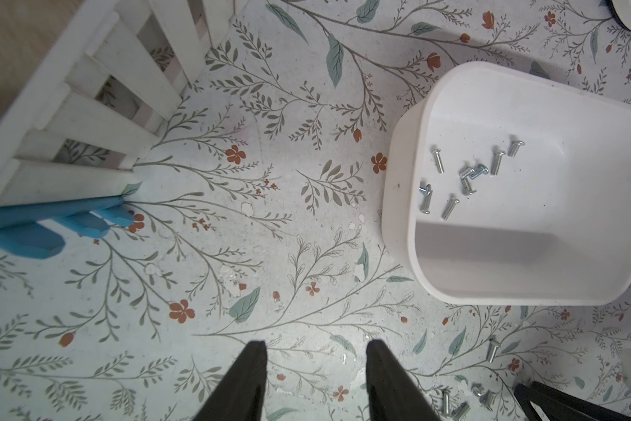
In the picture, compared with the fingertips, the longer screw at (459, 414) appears lower.
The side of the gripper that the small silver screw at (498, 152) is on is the right.
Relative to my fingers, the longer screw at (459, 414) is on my right.
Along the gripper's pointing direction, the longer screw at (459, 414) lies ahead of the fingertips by 8.7 centimeters.
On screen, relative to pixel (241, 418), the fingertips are higher.
